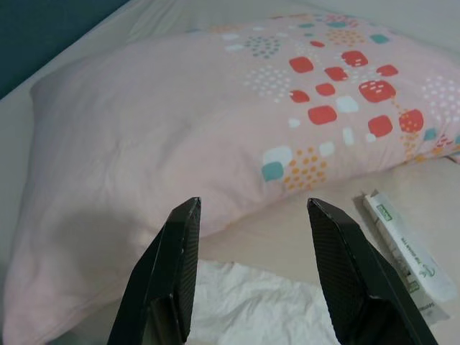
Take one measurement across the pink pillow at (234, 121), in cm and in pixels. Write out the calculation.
Actual size ≈ 45.9 cm
Opposite edges: (18, 221), (410, 40)
Size in the image = √((410 - 18)² + (221 - 40)²) = 432 px
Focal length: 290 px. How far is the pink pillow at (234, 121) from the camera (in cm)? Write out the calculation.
Depth = focal length × actual size / size in the image = 290 × 45.9 / 432 = 30.8 cm
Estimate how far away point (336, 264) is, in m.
0.09
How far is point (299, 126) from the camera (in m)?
0.28
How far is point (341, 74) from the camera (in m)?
0.32
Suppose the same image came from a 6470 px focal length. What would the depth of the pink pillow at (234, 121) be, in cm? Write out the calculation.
Depth = focal length × actual size / size in the image = 6470 × 45.9 / 432 = 687.4 cm
